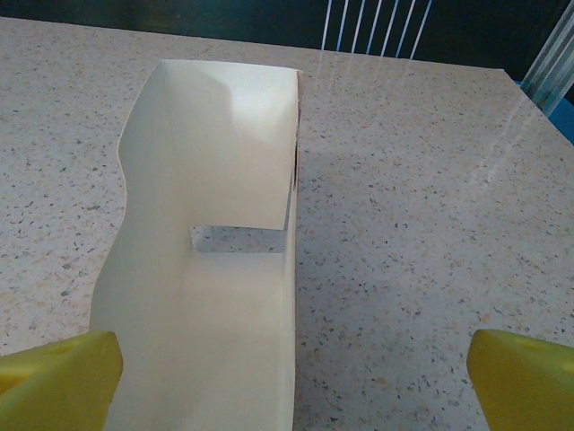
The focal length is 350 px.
(1) Give me the range from the camera to the open cream paper box seen at (206, 341). [cm]
Solution: 16.8 centimeters.
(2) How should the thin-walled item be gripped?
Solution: Gently, so its walls don't crush
(3) Is the point at (528, 392) more than 3.4 centimeters from where the picture was taken?
Solution: Yes.
(4) Does the point at (30, 87) lie farther from the camera than the point at (484, 356)?
Solution: Yes.
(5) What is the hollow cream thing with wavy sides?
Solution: An open paper or card container
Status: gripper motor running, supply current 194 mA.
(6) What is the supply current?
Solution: 194 mA
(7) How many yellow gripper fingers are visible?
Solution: Two
